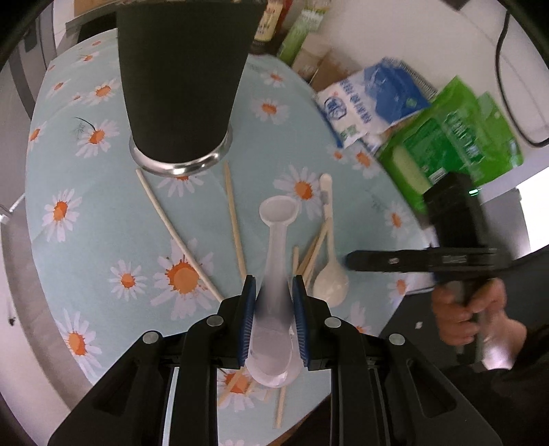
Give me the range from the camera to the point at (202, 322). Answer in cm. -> 7.8 cm
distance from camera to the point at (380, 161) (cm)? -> 31.2 cm
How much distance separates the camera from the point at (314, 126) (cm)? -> 28.3 cm
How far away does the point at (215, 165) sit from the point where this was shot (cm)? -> 21.0 cm
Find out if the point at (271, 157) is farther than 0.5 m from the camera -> No
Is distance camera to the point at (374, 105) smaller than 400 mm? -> Yes
